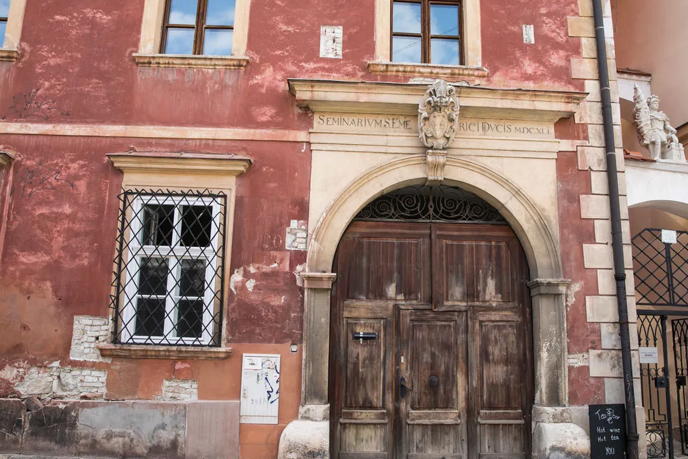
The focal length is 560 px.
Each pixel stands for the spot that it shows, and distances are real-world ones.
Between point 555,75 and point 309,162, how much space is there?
3.22 m

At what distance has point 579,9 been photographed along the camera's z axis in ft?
23.1

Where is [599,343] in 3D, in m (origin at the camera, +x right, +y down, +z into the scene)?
(2.89, 1.29, 6.23)

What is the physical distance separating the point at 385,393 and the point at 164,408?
2383mm

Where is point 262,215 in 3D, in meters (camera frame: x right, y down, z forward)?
(-0.92, -0.16, 6.45)

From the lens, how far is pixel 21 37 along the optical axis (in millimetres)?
7012

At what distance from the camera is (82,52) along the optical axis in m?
6.94

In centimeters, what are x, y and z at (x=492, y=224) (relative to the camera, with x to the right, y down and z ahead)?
(179, -6, 672)

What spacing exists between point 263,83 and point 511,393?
462 cm

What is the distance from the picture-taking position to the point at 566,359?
20.3 ft

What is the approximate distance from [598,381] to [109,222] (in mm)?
5778

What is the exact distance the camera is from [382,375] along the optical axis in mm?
6341

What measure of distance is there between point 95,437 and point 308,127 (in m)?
4.07

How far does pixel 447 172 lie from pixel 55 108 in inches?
183

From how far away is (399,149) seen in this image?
21.6ft

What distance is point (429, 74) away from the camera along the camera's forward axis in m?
6.75

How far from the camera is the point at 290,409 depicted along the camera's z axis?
19.9 ft

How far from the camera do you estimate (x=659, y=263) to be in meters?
8.15
